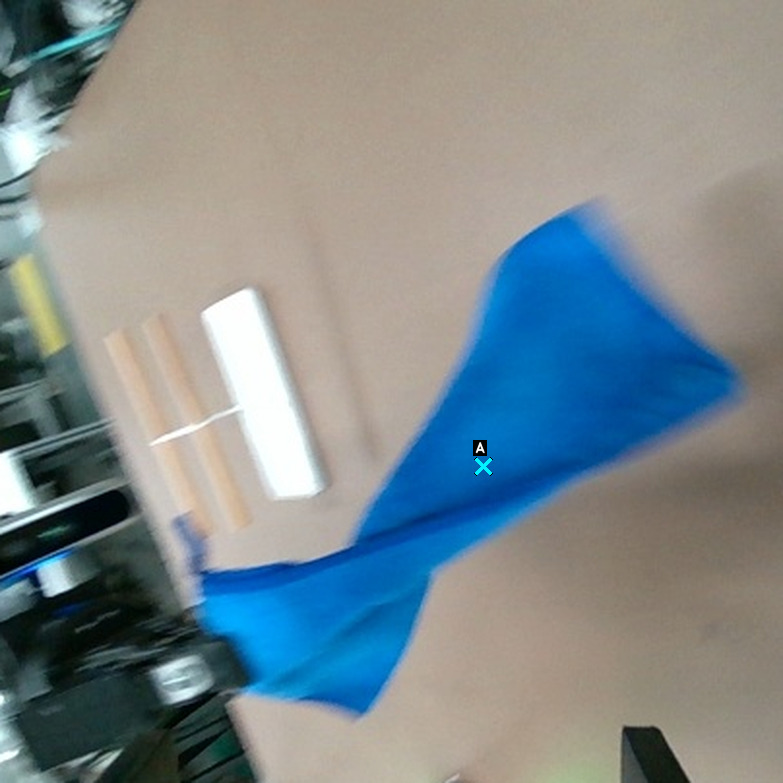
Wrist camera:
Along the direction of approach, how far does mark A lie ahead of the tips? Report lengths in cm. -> About 20.0 cm.
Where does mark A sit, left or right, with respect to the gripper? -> Right.
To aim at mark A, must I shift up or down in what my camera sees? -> Up.
